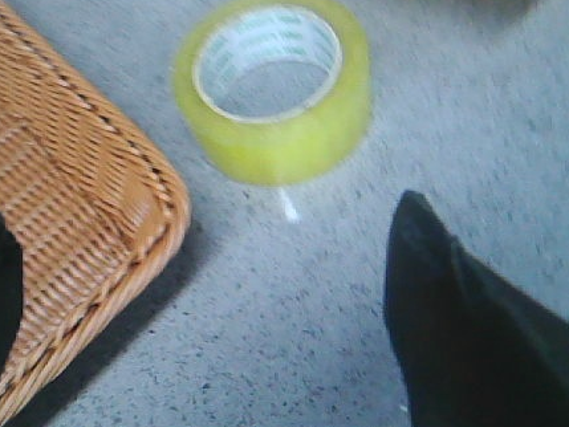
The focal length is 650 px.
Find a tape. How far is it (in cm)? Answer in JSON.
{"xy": [268, 27], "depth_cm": 39.1}
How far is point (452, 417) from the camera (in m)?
0.089
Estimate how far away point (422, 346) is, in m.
0.098
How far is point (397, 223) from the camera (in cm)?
11.0
